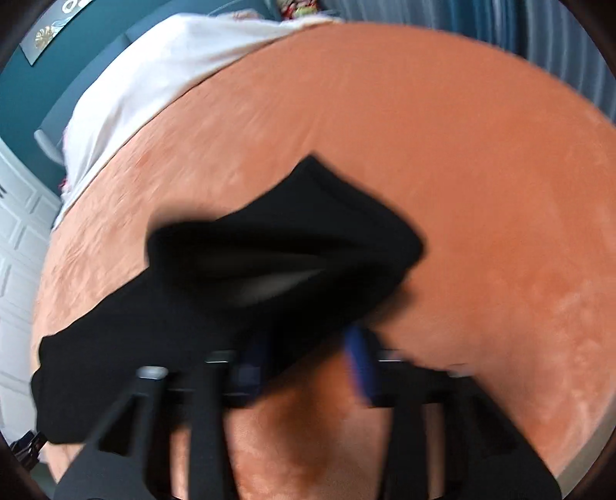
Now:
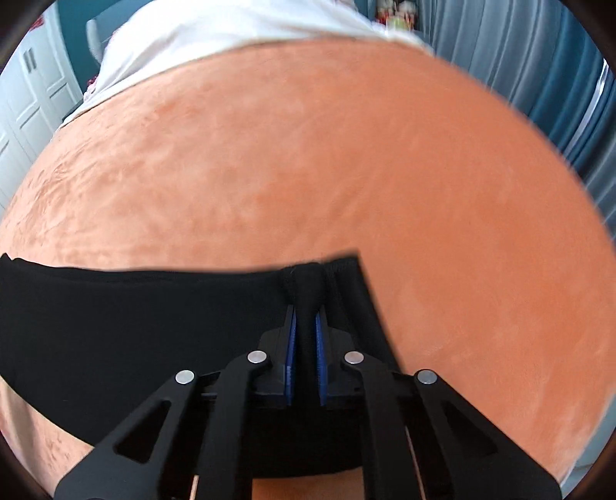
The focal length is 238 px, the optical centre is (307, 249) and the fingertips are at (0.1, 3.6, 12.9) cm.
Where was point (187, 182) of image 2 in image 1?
[184, 188]
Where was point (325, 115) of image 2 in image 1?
[269, 101]
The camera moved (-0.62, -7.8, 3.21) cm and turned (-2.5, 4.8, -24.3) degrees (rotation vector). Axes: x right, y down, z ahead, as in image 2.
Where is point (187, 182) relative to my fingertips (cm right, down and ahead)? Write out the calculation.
Match in image 1: (184, 188)
Lens distortion: too large to triangulate
Depth ≈ 20.7 cm
Right of the camera ≈ -11.9 cm
Down from the camera ≈ -6.6 cm
Offset = (right, down, depth) − fingertips = (-11.9, -6.6, 20.7) − (0.1, 3.6, 12.9) = (-12.0, -10.2, 7.8) cm
Between the fingers? no
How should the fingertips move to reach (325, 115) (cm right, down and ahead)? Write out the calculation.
Match in image 1: (269, 101)
Lens distortion: too large to triangulate
Depth ≈ 26.0 cm
Right of the camera ≈ 2.3 cm
Down from the camera ≈ -16.6 cm
Offset = (right, down, depth) − fingertips = (2.3, -16.6, 26.0) − (0.1, 3.6, 12.9) = (2.2, -20.2, 13.1) cm
Between the fingers? no
